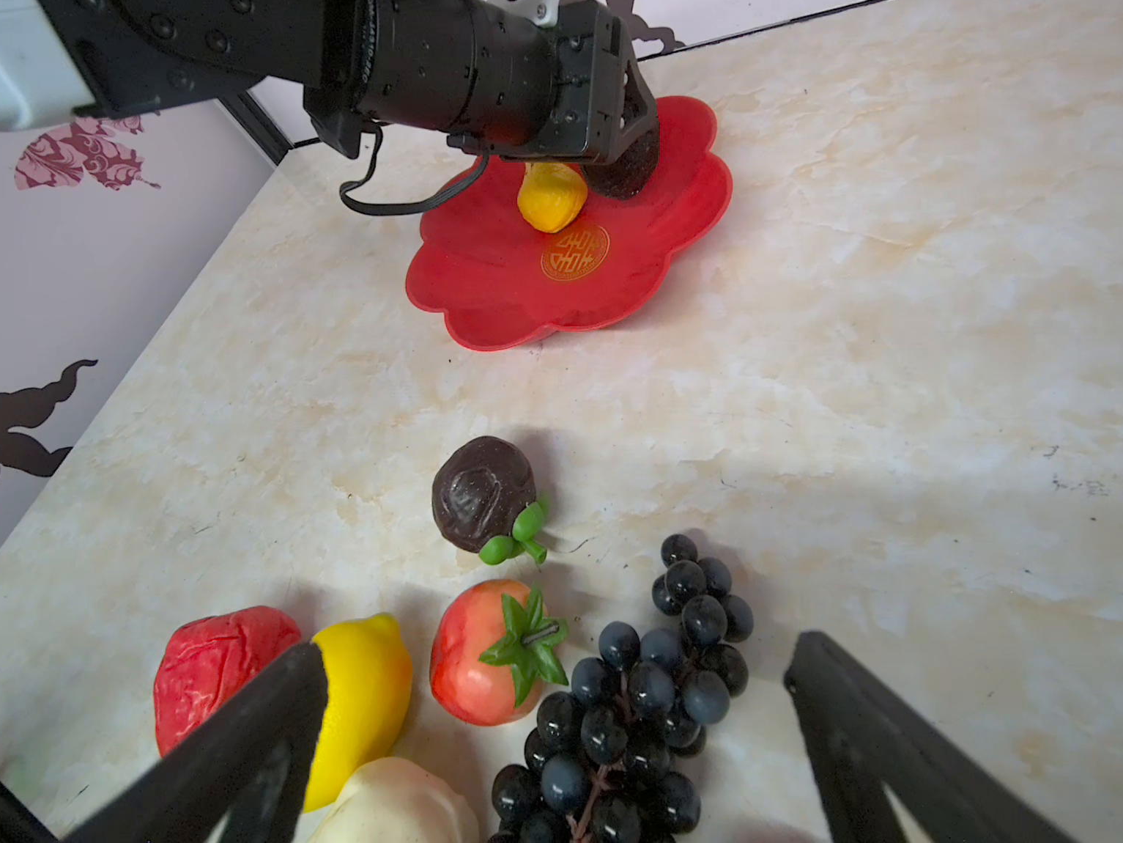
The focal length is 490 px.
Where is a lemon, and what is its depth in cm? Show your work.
Pixel: (554, 188)
Edge pixels: (520, 187), (582, 206)
Apparent size = sqrt((582 - 520)^2 + (206 - 187)^2) = 65 px
Actual size ≈ 5.2 cm
Depth = focal length * actual size / apparent size = 490 * 5.2 / 65 = 39.2 cm
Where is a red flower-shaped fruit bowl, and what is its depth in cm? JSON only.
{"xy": [515, 282], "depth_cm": 41.9}
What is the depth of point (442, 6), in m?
0.21
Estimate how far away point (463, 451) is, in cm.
27.9
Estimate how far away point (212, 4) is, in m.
0.15
